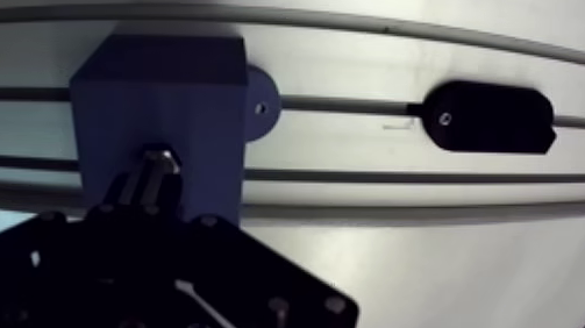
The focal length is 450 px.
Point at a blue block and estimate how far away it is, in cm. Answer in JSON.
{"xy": [158, 86], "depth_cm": 17.6}
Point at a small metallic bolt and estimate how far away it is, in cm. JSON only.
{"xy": [335, 301], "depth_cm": 9.7}
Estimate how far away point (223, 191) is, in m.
0.198
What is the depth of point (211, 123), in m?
0.183
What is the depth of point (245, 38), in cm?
23.7
